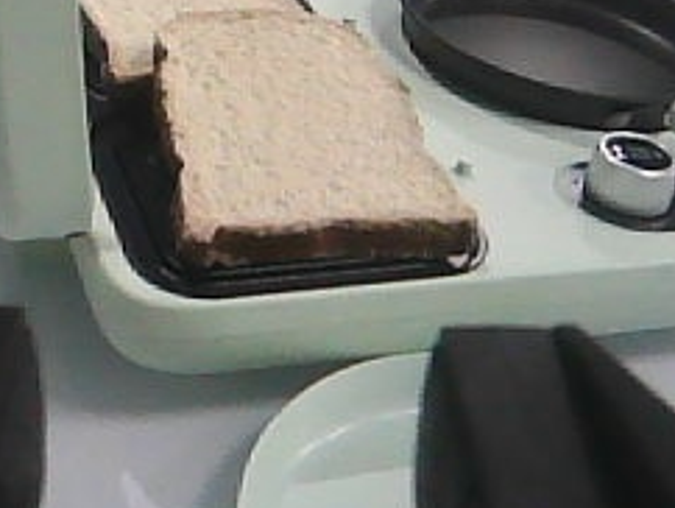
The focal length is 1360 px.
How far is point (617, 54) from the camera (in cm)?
67.3
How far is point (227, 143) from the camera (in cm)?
49.8
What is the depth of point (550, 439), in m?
0.099
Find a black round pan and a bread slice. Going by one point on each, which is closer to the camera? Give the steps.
Black round pan: pixel (567, 34), depth ≈ 68.5 cm
Bread slice: pixel (288, 124), depth ≈ 51.5 cm
Compare the depths: 51.5 < 68.5
Closer: bread slice
